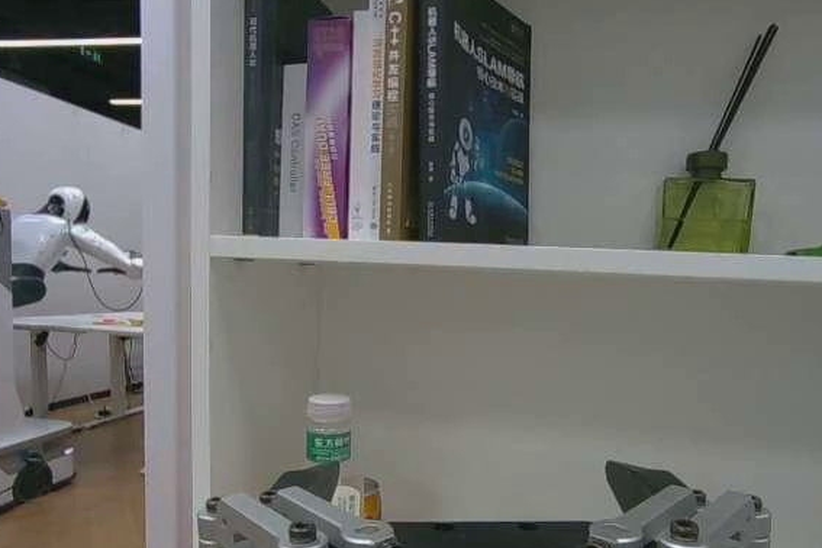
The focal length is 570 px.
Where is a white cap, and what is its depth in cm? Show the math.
Position in the image: (324, 406)
Endpoints: (308, 408), (350, 408)
Size in pixels = 350 - 308 = 42 px
Physical size ≈ 3.8 cm
Depth = focal length · physical size / size in pixels = 570 · 3.8 / 42 = 51.6 cm
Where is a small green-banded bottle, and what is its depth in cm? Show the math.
Position in the image: (718, 218)
Endpoints: (663, 197), (752, 205)
Size in pixels = √((752 - 663)² + (205 - 197)²) = 89 px
Physical size ≈ 8.9 cm
Depth = focal length · physical size / size in pixels = 570 · 8.9 / 89 = 57.0 cm
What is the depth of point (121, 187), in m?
4.602
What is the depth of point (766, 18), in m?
0.594
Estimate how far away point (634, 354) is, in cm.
65.8
